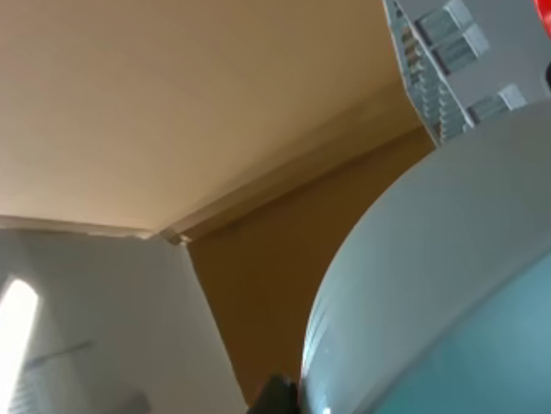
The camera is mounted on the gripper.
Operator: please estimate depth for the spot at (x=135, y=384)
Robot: 2.745 m
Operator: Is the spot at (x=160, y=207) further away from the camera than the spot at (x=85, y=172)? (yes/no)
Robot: Yes
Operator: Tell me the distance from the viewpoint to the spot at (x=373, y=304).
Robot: 0.079 m
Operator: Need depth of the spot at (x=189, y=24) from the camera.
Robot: 0.660 m
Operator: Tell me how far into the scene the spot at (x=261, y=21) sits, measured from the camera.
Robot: 0.720 m
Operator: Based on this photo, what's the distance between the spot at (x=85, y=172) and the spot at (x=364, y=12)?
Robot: 0.499 m
